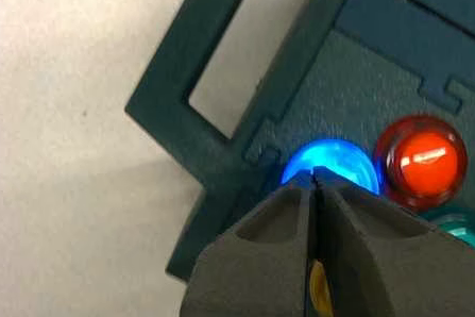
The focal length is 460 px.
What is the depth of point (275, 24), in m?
0.241
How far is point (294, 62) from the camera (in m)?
0.155
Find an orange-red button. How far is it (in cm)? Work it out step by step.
Pixel: (420, 159)
Edge pixels: (410, 115), (435, 207)
Apparent size = √((435 - 410)² + (207 - 115)²) = 95 px
Physical size ≈ 3.2 cm
Distance = focal length · physical size / apparent size = 460 · 3.2 / 95 = 15.5 cm
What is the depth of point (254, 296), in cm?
7.1
